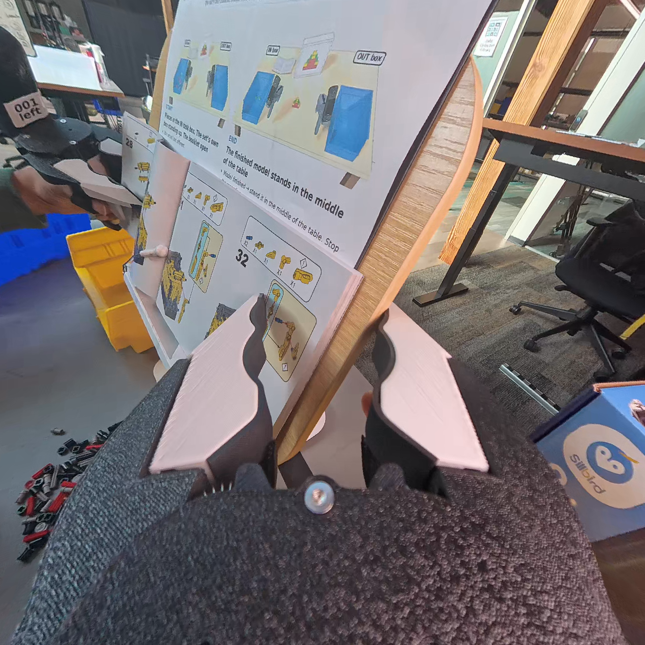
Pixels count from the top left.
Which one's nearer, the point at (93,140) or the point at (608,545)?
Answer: The point at (608,545).
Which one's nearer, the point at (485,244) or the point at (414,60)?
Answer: The point at (414,60).
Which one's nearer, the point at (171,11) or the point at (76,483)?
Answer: The point at (76,483).
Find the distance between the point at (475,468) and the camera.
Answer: Around 0.060 metres.
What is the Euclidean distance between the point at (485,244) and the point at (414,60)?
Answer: Around 3.404 metres.
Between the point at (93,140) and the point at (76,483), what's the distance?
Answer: Around 0.378 metres.
